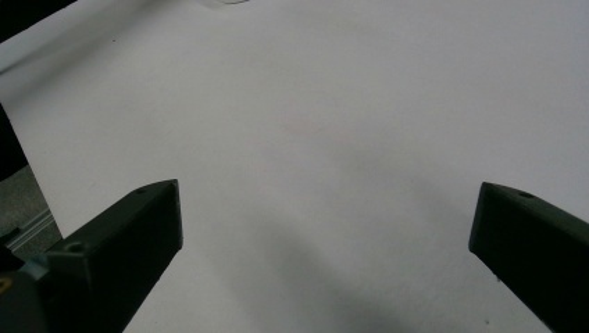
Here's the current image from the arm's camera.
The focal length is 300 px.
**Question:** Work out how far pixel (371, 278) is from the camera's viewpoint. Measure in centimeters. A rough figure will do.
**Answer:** 14 centimeters

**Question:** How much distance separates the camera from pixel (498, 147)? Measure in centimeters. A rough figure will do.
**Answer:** 15 centimeters

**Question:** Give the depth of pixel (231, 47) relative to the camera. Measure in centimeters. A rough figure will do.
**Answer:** 27 centimeters

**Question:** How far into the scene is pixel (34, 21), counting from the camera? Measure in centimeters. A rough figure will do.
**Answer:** 46 centimeters

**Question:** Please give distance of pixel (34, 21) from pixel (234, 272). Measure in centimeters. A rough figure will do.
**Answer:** 55 centimeters

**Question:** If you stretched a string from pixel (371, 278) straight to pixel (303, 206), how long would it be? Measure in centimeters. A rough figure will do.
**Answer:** 5 centimeters

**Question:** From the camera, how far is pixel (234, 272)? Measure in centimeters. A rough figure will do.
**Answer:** 16 centimeters

